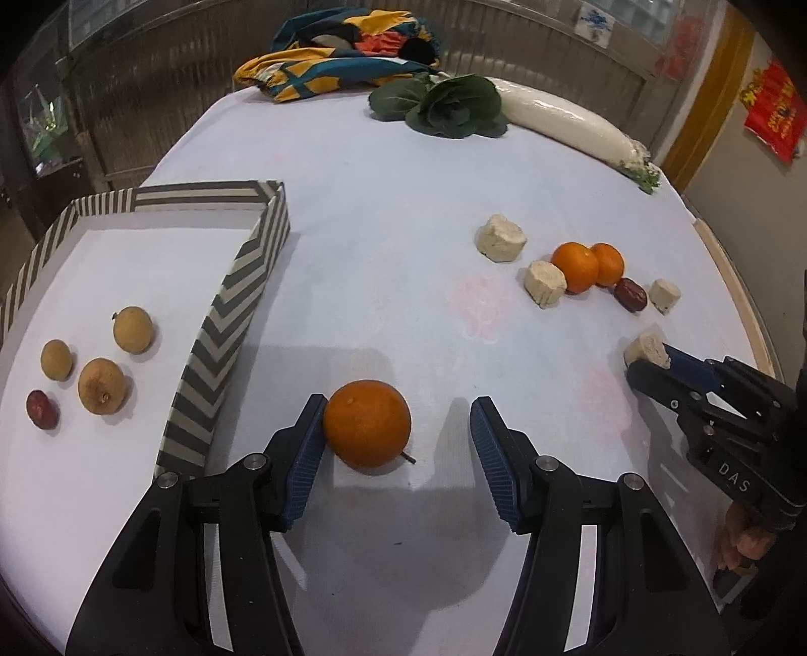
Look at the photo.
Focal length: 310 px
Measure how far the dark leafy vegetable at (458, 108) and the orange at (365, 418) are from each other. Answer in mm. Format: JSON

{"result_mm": 357}

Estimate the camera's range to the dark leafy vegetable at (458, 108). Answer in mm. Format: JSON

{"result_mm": 293}

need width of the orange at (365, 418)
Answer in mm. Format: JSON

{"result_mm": 31}

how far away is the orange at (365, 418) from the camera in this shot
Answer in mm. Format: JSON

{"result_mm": 97}

